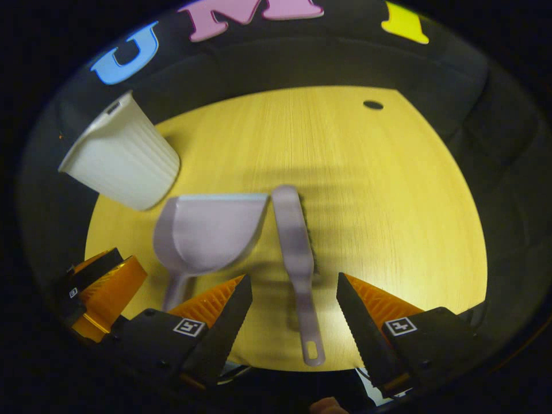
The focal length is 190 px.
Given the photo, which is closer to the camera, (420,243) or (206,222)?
(420,243)

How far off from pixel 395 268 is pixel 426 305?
85mm

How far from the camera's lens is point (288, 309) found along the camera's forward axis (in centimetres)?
19.7

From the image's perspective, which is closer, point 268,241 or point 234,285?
point 234,285

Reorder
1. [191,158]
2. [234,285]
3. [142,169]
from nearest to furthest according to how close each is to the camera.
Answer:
[234,285] → [142,169] → [191,158]

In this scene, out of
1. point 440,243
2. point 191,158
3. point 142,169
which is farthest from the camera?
point 191,158

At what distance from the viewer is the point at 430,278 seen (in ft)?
0.525

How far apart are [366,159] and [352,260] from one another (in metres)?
0.177

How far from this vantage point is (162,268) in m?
0.259

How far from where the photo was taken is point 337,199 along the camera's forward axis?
0.795 ft

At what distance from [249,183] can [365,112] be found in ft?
0.949

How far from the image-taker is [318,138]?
0.973ft

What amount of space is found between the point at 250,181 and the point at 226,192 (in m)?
0.045

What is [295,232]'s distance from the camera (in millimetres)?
213

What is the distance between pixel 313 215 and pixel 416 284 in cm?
18.0

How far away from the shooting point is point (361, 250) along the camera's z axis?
206mm

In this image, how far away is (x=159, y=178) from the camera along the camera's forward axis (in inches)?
11.34

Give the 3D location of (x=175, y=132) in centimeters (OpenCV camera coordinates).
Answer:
(-28.2, -23.4, 41.8)

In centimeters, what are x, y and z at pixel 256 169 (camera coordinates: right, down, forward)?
(-3.3, -7.0, 29.7)

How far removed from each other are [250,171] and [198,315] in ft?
0.841

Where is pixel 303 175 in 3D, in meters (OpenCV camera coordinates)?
(0.042, -0.055, 0.271)

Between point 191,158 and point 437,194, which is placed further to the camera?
point 191,158

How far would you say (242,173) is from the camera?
300mm
